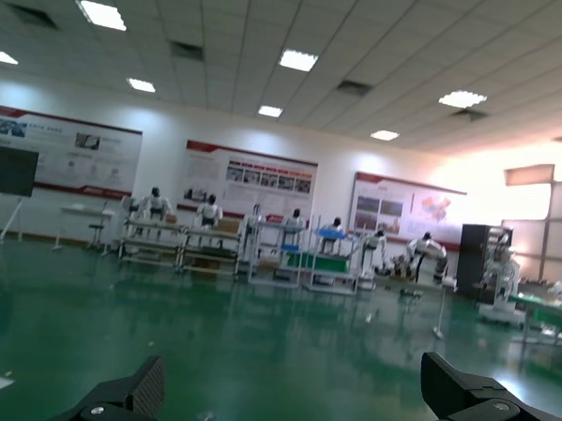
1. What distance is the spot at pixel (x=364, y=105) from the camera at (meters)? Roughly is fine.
6.1
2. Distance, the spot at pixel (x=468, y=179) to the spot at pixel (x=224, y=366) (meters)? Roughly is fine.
6.9
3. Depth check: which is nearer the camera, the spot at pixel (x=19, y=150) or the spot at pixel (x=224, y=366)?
spot at pixel (x=224, y=366)
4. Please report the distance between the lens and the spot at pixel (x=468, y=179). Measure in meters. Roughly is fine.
7.8
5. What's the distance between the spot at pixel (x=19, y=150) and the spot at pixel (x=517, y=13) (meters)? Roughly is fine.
7.3
